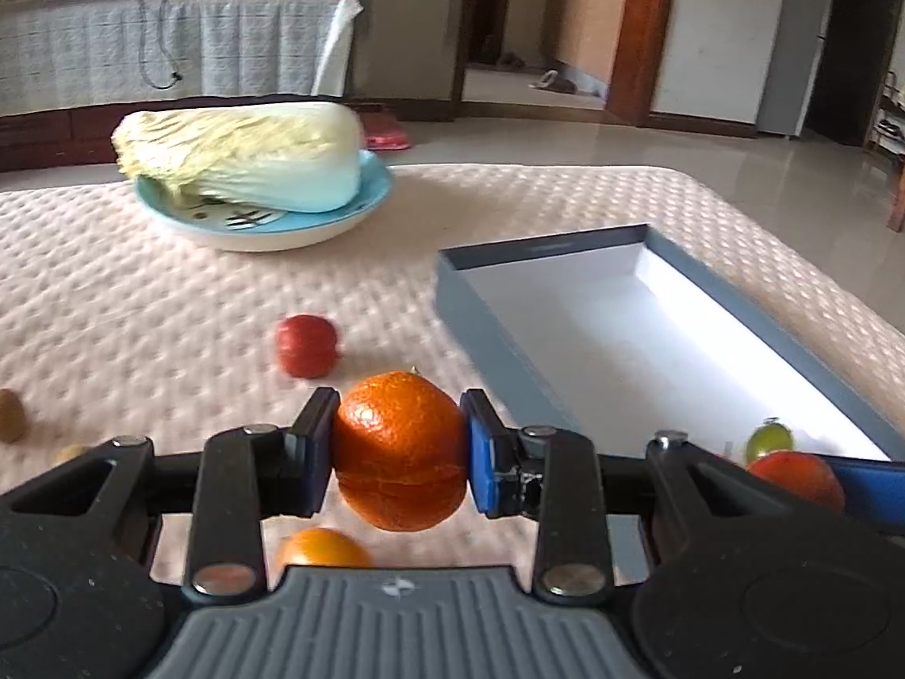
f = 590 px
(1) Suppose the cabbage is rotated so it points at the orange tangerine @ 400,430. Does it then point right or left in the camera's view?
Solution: right
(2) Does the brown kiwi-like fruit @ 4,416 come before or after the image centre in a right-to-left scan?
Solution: after
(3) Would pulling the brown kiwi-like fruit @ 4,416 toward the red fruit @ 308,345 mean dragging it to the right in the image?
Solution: yes
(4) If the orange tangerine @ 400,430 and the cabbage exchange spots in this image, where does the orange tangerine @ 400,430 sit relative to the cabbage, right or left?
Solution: left
